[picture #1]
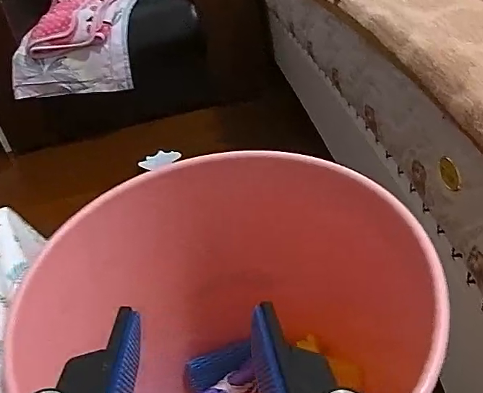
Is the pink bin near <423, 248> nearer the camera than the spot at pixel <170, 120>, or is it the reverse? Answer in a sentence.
It's the pink bin near <423, 248>.
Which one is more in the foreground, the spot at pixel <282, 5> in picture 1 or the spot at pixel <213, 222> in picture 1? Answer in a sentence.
The nearer one is the spot at pixel <213, 222> in picture 1.
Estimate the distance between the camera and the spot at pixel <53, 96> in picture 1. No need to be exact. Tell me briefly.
Maybe 124 cm.
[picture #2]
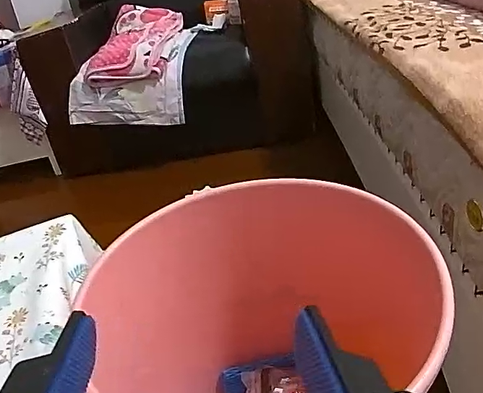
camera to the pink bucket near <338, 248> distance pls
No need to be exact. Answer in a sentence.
The pink bucket near <338, 248> sits about 33 cm away.
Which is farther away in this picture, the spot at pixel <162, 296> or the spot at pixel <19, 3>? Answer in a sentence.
The spot at pixel <19, 3> sits farther back.
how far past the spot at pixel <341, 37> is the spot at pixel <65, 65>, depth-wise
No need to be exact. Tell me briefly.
33 cm more distance.
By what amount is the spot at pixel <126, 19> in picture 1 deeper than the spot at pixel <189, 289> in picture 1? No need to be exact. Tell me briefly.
by 86 cm
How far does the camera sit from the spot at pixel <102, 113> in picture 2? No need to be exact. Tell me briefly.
Somewhere near 132 cm.
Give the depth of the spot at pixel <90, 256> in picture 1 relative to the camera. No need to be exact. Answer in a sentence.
Its depth is about 27 cm.
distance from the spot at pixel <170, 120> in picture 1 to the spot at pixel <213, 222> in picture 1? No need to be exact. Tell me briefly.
~113 cm
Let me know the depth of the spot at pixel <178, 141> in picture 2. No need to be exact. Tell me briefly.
Approximately 144 cm.
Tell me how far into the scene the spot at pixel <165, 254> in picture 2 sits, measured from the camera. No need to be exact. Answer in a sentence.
It's roughly 33 cm from the lens.
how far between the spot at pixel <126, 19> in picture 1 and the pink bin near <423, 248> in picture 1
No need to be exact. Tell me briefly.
roughly 121 cm
